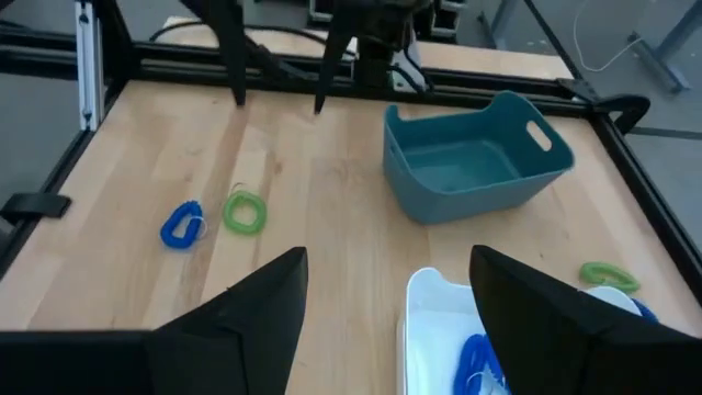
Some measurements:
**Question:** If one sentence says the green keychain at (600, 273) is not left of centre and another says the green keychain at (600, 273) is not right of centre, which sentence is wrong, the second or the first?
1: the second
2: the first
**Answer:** 1

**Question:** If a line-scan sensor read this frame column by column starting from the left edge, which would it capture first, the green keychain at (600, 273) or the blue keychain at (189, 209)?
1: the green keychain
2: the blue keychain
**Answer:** 2

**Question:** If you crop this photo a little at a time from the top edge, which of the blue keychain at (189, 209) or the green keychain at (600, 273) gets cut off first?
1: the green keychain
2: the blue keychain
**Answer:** 2

